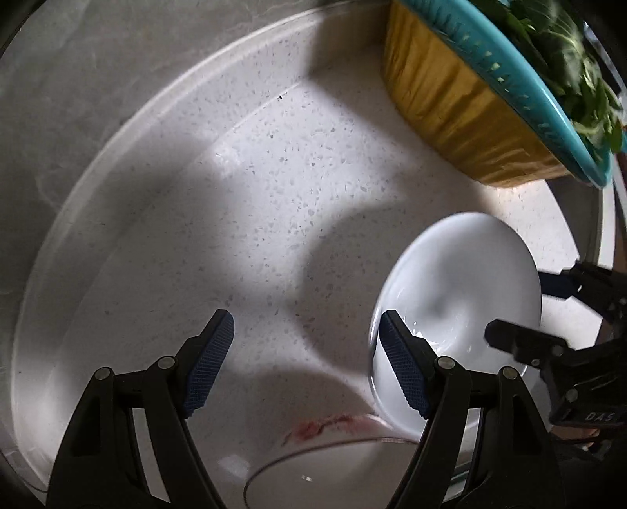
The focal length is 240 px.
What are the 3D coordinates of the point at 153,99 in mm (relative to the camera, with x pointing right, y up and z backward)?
(-95, 94, -103)

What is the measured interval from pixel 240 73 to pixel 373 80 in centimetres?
13.5

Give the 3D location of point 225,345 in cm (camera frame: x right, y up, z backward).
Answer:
(-3.7, -4.2, -9.7)

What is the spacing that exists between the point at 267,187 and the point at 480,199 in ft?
0.63

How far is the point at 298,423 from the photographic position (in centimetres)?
15.5

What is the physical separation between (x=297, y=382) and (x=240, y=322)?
6.2cm

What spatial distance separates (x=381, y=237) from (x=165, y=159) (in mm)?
170

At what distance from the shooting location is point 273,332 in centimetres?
16.3

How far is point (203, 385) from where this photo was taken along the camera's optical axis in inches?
2.85

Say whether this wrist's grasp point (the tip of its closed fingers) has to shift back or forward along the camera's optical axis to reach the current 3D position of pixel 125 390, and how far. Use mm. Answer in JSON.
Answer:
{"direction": "back", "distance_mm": 77}

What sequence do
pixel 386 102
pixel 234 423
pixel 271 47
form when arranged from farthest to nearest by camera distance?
pixel 386 102 > pixel 234 423 > pixel 271 47

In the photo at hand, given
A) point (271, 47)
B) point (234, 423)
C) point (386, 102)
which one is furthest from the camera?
point (386, 102)

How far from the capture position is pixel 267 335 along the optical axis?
0.534 ft

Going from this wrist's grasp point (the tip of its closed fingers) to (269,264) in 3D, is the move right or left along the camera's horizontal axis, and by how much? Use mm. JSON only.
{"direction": "left", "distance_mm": 27}

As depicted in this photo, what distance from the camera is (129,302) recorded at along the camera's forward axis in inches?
6.35

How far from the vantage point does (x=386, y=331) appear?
101 mm

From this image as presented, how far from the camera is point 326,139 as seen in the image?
18.0 centimetres

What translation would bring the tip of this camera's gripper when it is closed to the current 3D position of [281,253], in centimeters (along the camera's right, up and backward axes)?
(-1.8, 3.3, -3.9)

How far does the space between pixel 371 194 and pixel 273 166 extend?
0.258 feet

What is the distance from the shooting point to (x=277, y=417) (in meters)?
0.15

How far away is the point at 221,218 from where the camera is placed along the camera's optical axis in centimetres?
17.1

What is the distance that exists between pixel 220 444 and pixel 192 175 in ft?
0.77

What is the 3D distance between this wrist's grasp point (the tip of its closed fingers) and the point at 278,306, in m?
0.04

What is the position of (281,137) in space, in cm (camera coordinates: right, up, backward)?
(-2.1, 9.2, -17.9)

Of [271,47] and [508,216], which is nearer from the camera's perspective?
[271,47]

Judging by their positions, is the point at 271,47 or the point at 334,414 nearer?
the point at 271,47
